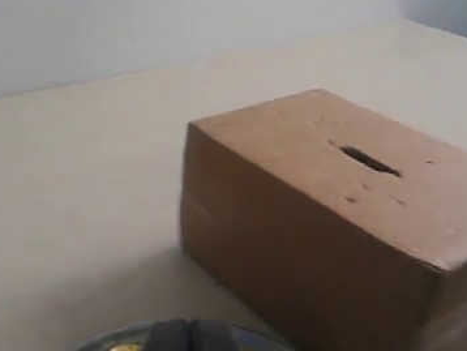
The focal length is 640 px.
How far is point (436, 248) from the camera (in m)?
0.311
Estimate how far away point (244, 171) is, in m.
0.387
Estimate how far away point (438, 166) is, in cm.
38.8
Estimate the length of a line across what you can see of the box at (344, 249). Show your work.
Actual span ≈ 16.6 cm
Edge pixels: (302, 348), (400, 124)
Span in the image = √((400 - 302)² + (348 - 124)²) = 244 px
